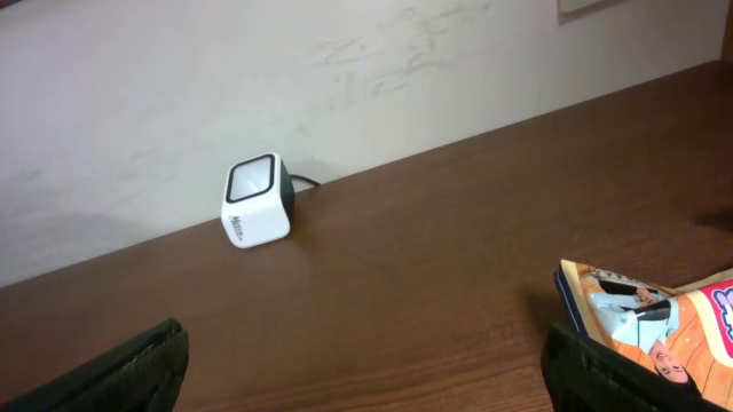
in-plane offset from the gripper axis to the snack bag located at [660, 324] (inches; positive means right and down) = [6.3, 2.7]
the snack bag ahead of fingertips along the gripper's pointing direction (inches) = 3.2
